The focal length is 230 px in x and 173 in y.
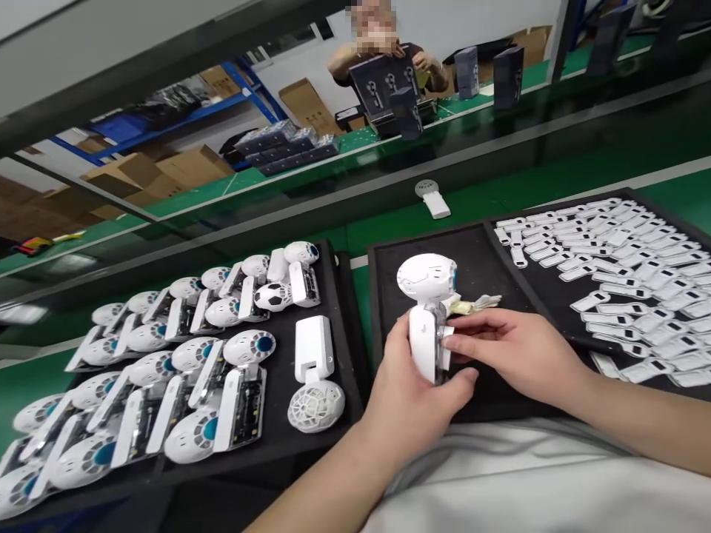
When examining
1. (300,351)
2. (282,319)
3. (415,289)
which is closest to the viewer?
(415,289)

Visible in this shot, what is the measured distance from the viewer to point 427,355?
21.1 centimetres

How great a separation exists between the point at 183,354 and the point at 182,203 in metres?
1.383

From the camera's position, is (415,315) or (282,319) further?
(282,319)

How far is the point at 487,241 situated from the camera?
1.396 feet

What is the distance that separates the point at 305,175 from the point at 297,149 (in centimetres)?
14.6

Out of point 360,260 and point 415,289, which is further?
point 360,260

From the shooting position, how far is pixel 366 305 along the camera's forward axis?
456mm

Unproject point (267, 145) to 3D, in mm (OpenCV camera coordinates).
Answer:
(-378, -704, 1093)

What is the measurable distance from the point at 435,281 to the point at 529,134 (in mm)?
1040

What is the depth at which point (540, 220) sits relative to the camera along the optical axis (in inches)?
15.88

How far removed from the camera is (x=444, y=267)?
19.9cm

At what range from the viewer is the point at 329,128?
2.403 metres

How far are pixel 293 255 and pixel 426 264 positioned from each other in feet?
1.047

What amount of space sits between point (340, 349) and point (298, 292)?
5.54 inches

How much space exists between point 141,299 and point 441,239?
0.661 meters

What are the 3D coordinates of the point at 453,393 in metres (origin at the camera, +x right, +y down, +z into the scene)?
(0.083, 0.144, 0.187)

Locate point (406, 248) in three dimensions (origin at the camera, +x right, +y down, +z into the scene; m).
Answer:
(0.116, -0.054, 0.508)

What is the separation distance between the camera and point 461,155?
2.646 ft

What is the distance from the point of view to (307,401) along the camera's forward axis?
0.281 metres

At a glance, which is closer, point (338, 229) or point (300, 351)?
point (300, 351)

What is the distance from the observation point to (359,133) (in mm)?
1182

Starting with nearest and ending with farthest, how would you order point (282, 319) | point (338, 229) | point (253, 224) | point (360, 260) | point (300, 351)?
point (300, 351) < point (282, 319) < point (360, 260) < point (338, 229) < point (253, 224)
